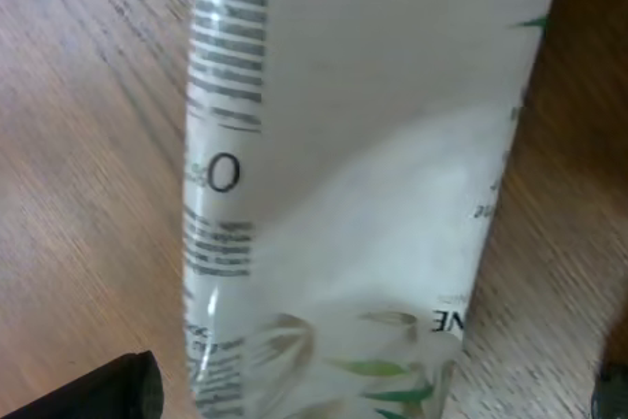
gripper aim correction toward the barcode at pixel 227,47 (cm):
1.9 to the left and 6.7 up
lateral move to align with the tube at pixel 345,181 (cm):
0.3 to the left
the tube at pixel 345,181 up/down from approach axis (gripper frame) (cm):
4.7 up
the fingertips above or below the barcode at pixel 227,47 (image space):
below
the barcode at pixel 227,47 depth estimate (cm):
6.0
